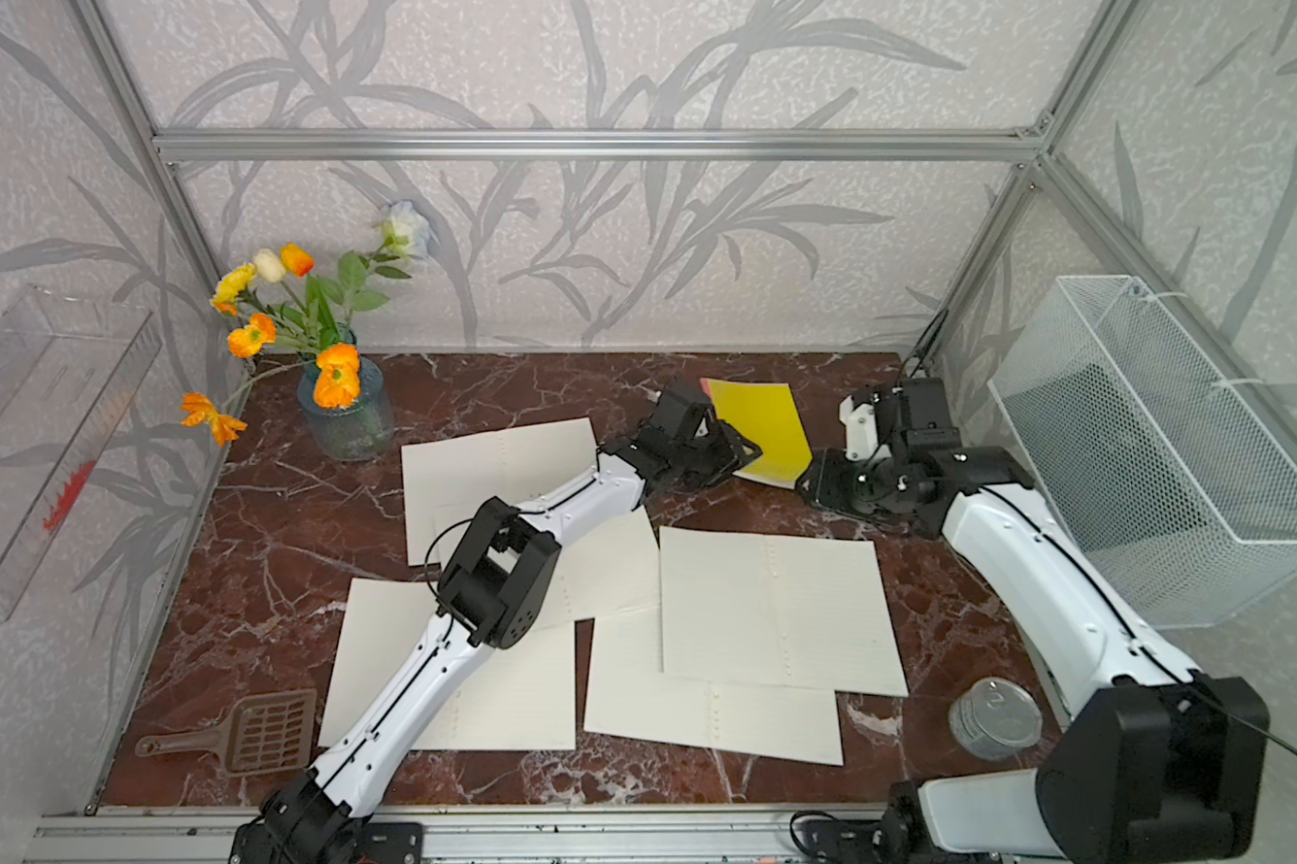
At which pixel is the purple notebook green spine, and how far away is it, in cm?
(788, 611), 92.9 cm
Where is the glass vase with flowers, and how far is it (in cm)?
(289, 309), 95.9 cm
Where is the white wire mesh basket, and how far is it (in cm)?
(1206, 531), 60.7 cm
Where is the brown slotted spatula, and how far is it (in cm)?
(297, 711), 84.7 cm
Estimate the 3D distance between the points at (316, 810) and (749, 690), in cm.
50.1
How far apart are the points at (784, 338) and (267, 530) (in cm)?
90.6
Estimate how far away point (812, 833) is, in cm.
76.2
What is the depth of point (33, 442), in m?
0.777
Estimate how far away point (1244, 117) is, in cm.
71.4
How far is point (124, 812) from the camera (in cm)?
79.8
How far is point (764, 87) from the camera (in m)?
0.931
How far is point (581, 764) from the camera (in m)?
0.815
